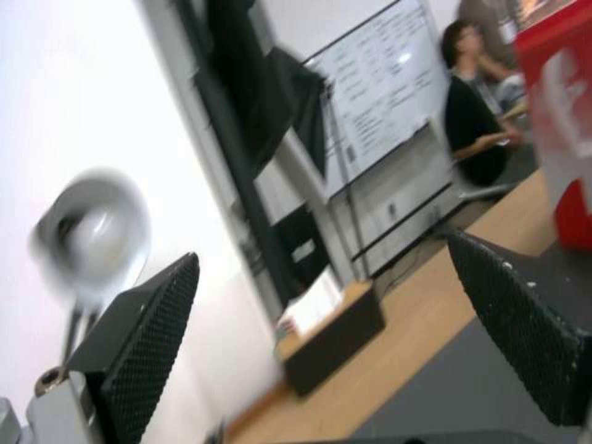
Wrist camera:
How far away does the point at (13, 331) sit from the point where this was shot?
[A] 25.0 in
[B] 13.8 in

[A] 25.0 in

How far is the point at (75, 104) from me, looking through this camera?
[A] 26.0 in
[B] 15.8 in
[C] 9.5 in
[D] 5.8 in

[A] 26.0 in

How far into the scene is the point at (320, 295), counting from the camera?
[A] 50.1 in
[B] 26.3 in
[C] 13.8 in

[B] 26.3 in

